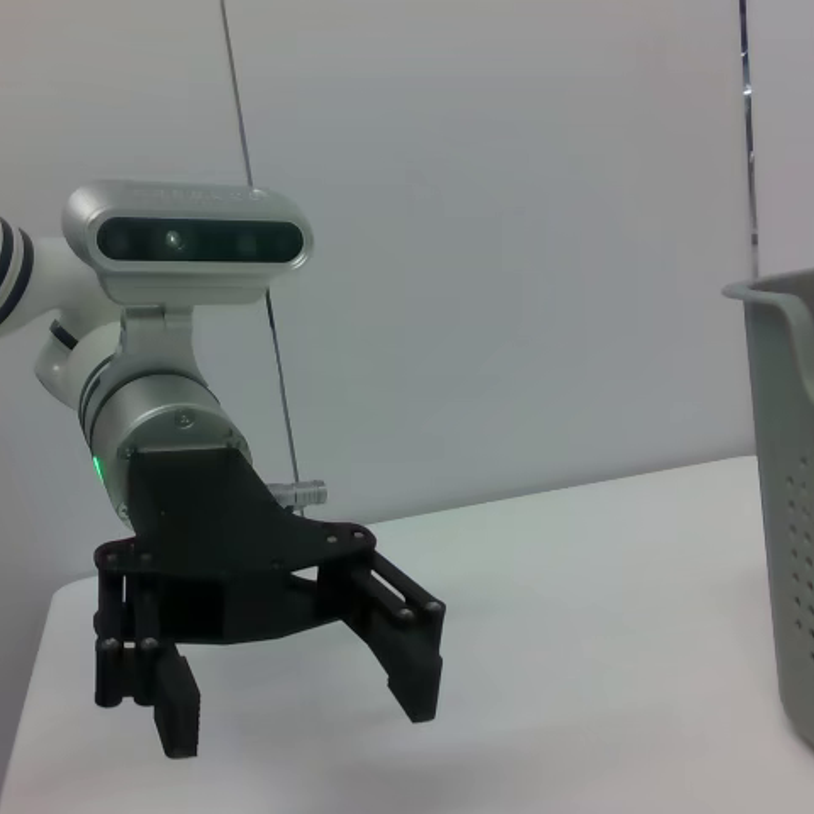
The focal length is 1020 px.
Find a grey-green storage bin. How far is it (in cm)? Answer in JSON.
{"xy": [792, 309], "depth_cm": 38.1}
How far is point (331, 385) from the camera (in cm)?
81.7
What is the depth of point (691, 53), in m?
0.78
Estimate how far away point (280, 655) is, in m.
0.62
